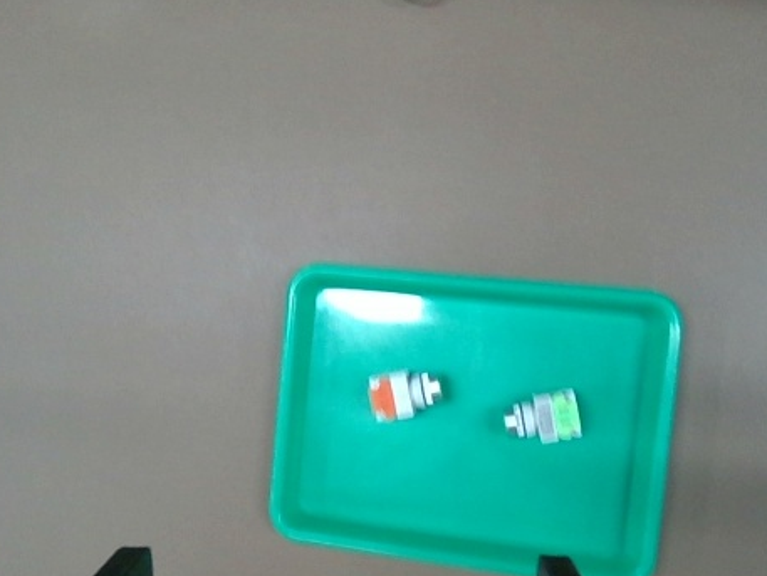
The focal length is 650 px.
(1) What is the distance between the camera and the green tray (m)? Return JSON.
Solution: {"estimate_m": 0.592}
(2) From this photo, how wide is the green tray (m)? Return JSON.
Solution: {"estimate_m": 0.336}
